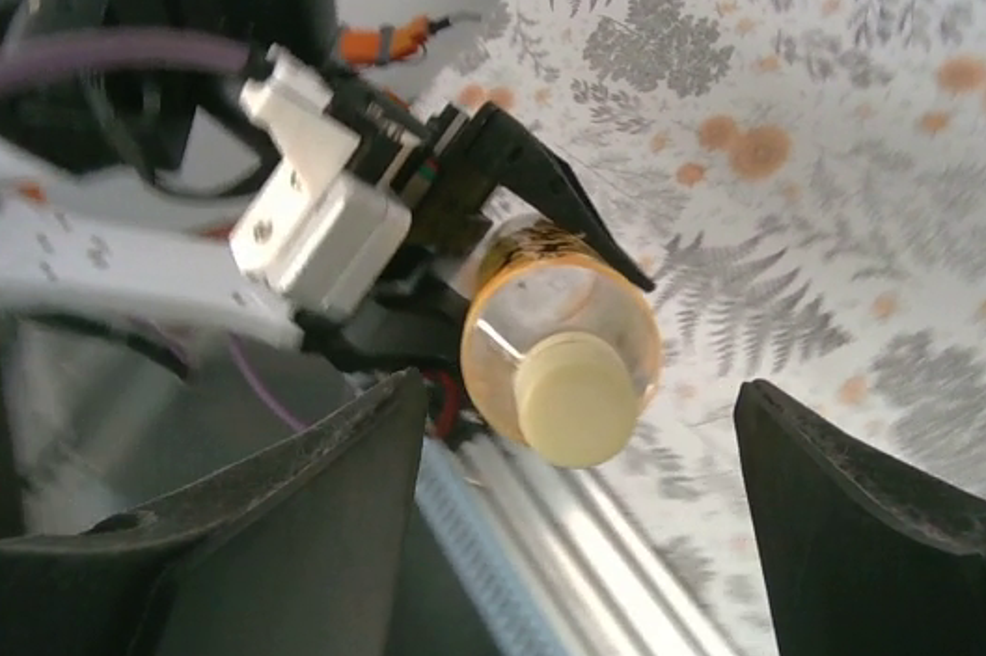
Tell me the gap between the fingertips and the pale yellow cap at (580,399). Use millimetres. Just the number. 31
